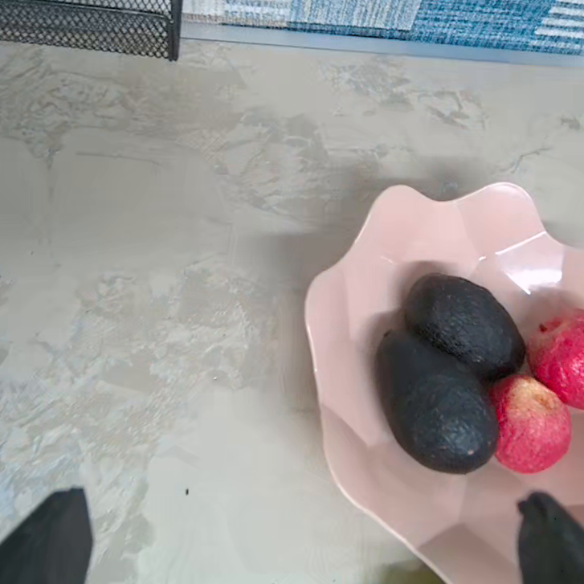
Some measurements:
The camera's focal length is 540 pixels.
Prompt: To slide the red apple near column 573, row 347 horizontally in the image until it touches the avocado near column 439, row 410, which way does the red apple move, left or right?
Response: Left

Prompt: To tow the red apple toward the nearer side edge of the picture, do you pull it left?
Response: No

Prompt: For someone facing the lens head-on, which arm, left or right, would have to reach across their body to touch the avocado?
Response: Right

